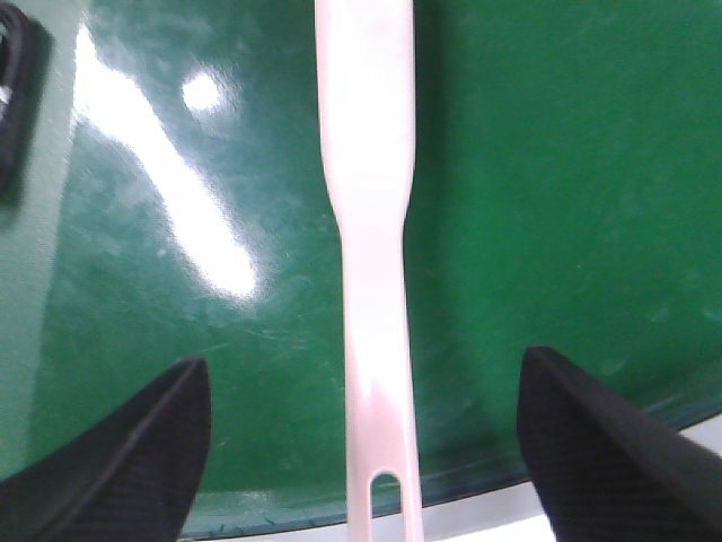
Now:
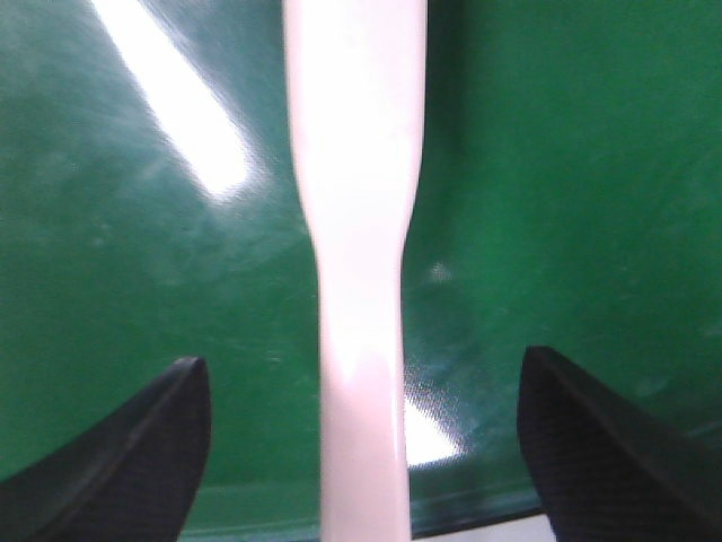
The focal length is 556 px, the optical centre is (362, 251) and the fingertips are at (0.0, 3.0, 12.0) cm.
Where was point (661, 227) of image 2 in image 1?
[605, 233]
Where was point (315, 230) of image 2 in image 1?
[340, 217]
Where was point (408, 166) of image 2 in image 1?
[404, 164]
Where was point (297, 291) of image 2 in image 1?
[319, 289]
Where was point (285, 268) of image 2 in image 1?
[311, 269]
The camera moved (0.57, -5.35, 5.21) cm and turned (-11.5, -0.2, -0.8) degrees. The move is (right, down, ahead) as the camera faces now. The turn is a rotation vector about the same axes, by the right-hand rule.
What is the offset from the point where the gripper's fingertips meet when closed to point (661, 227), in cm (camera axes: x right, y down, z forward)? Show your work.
In image 1: (605, 233)
Lens distortion: small
With the camera's turn undone = (605, 233) rotated by (11.5, 0.2, 0.8) degrees = (615, 122)
Shift in y = 122 − 227 = -105 px
Pixels from centre = 122 − 251 = -129 px
Depth = (focal length × move down − pixels from centre × move ahead) ÷ shift = (556 × (-5.35) − (-129) × 5.21) ÷ (-105) = (-2974.6 − (-672.09)) ÷ (-105) = -2302.51 ÷ (-105) = 21.9 cm
Right of the camera = (x − centre x) × depth ÷ focal length = (661 − 362) × 21.9 ÷ 556 = 11.8 cm
Down from the camera = (y − centre y) × depth ÷ focal length = (227 − 251) × 21.9 ÷ 556 = -0.9 cm
Offset = (right, down, depth) − fingertips = (11.8, -0.9, 21.9) − (0.0, 3.0, 12.0) = (11.8, -3.9, 9.9) cm
Between the fingers? no
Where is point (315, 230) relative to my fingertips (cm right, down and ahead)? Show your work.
In image 1: (340, 217)
Lens distortion: small
With the camera's turn undone = (340, 217) rotated by (11.5, 0.2, 0.8) degrees = (343, 102)
Shift in y = 102 − 230 = -128 px
Pixels from centre = 102 − 251 = -149 px
Depth = (focal length × move down − pixels from centre × move ahead) ÷ shift = (556 × (-5.35) − (-149) × 5.21) ÷ (-128) = (-2974.6 − (-776.29)) ÷ (-128) = -2198.31 ÷ (-128) = 17.2 cm
Right of the camera = (x − centre x) × depth ÷ focal length = (315 − 362) × 17.2 ÷ 556 = -1.5 cm
Down from the camera = (y − centre y) × depth ÷ focal length = (230 − 251) × 17.2 ÷ 556 = -0.6 cm
Offset = (right, down, depth) − fingertips = (-1.5, -0.6, 17.2) − (0.0, 3.0, 12.0) = (-1.5, -3.6, 5.2) cm
Between the fingers? no
